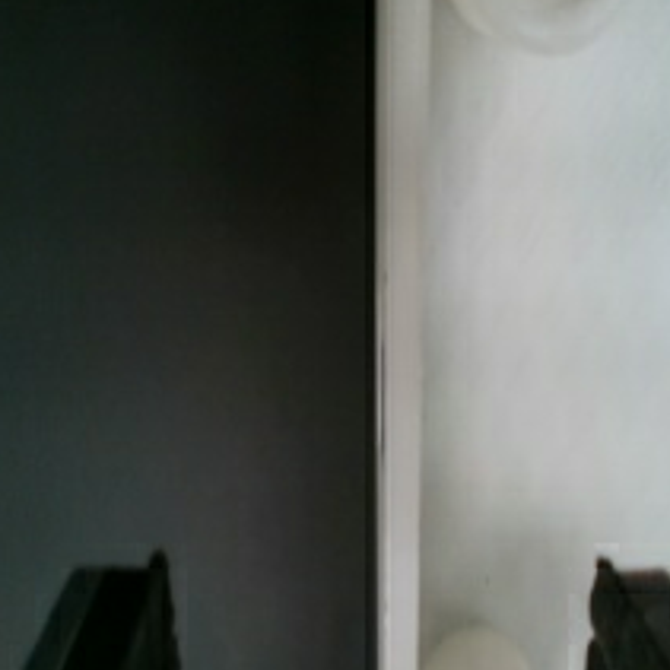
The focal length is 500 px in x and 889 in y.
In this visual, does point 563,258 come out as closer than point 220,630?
Yes

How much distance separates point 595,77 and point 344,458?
74mm

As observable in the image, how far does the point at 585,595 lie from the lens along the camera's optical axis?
128 millimetres

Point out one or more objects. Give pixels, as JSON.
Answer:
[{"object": "round corner socket", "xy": [519, 11]}]

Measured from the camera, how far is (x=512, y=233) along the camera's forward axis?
10.9cm

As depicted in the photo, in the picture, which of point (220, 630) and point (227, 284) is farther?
point (220, 630)

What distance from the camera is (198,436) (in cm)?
12.7

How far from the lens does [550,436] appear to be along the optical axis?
0.12 m

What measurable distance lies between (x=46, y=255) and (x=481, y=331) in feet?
0.33

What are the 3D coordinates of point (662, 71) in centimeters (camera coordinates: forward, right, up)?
(10.1, 6.7, 3.0)

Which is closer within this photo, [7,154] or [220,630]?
[7,154]

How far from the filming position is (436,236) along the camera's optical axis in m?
0.11

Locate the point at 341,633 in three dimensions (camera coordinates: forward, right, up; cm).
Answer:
(13.9, 0.2, -4.6)

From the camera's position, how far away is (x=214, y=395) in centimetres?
12.4

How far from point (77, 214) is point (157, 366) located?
2.6 centimetres

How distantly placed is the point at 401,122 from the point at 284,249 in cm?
4.1

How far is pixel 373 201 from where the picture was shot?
113mm

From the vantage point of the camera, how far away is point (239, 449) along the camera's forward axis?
12.7 cm
